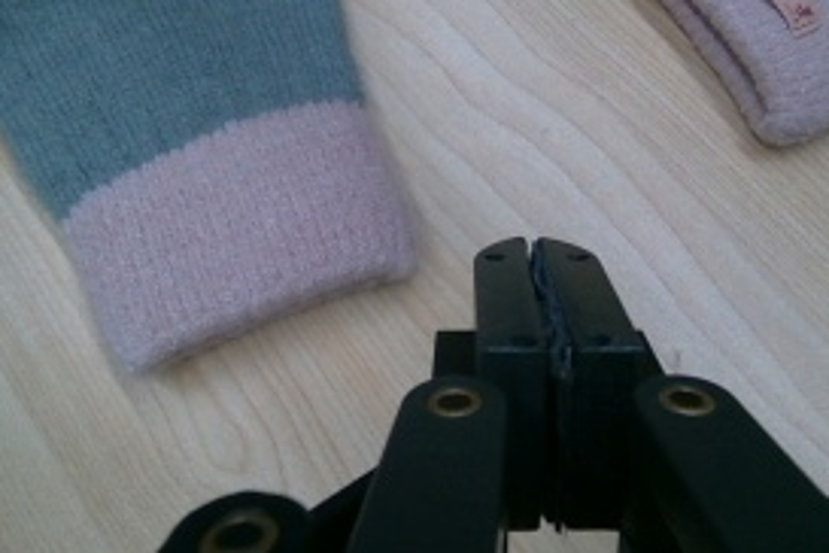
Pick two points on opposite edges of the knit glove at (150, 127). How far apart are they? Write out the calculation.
Physical size ≈ 9.3 cm
Opposite edges: (26, 173), (348, 55)
Size in the image = √((348 - 26)² + (173 - 55)²) = 343 px
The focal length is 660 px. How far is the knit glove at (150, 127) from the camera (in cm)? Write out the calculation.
Distance from the camera = focal length · physical size / size in the image = 660 · 9.3 / 343 = 17.9 cm
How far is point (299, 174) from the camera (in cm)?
17.2
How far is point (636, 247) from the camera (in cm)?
18.8
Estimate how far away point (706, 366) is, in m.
0.178
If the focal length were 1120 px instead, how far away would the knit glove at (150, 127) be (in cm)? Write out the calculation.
Distance from the camera = focal length · physical size / size in the image = 1120 · 9.3 / 343 = 30.4 cm
